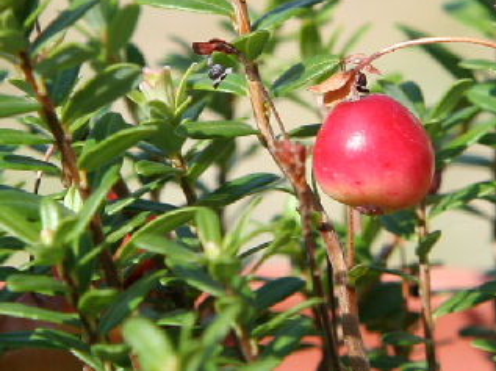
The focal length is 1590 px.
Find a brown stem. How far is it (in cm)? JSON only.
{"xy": [69, 166], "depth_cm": 18.6}
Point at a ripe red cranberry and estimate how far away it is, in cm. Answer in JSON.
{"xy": [373, 155], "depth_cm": 19.9}
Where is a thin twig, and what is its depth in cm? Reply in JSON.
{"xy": [471, 41], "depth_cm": 19.3}
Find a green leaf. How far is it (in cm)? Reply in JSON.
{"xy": [185, 0], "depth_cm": 20.7}
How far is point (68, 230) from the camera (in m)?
0.17
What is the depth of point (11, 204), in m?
0.18
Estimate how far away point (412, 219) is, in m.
0.24
